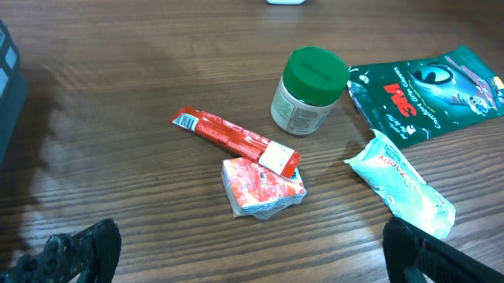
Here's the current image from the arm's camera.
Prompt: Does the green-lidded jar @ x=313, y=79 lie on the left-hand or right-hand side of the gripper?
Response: right

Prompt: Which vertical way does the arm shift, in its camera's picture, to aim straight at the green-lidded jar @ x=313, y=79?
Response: up

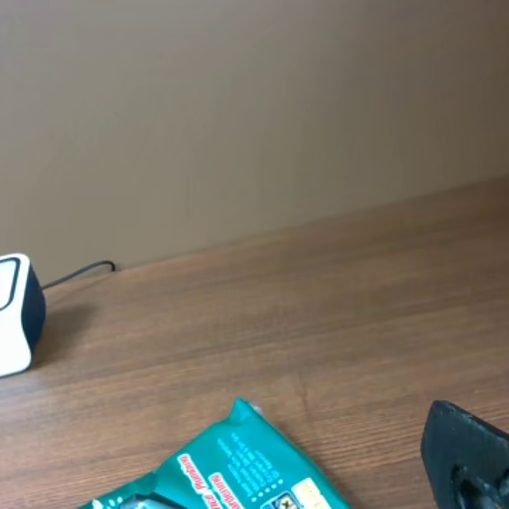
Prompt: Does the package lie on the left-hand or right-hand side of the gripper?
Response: right

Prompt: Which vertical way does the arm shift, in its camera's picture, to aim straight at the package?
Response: down

